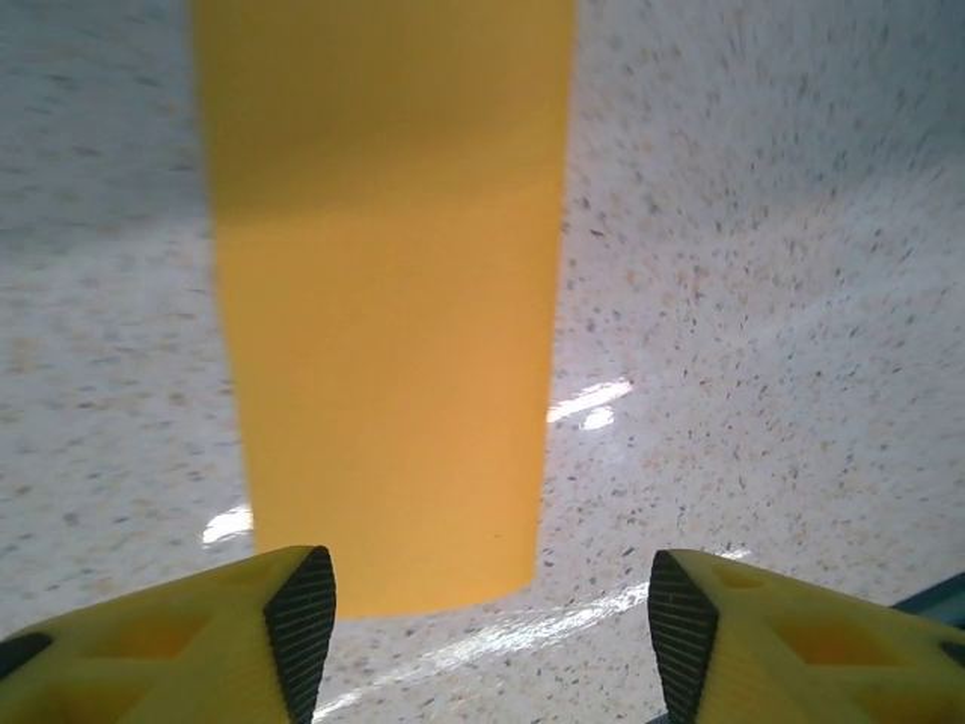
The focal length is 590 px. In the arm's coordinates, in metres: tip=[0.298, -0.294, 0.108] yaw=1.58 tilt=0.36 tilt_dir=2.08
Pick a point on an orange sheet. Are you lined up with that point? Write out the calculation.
Orange sheet: pixel (386, 134)
Going straight down, the gripper lands at: (393, 382)
Error right in the picture: about 0.002 m
Error up in the picture: about 0.072 m
Picture right, in the arm's axes = (cos(yaw), sin(yaw)) = (cos(1.58), sin(1.58)) = (-0.009, 1.000)
Picture up, in the arm's axes = (-sin(yaw), cos(yaw)) = (-1.000, -0.009)
Move = error right * picture right + error up * picture up = 0.002 * (-0.009, 1.000) + 0.072 * (-1.000, -0.009) = (-0.072, 0.001) m
Target = tip + move = (0.298, -0.294) + (-0.072, 0.001) = (0.226, -0.293) m
Length of the move = sqrt((-0.072)^2 + 0.001^2) = 0.072 m
Lined up (within 0.02 m)? 0.072 >= 0.02, so no
